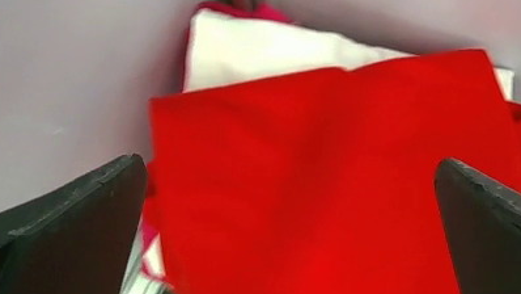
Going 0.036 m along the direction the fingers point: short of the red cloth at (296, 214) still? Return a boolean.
true
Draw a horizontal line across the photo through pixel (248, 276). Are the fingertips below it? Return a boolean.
false
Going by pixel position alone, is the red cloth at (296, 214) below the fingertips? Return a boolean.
true
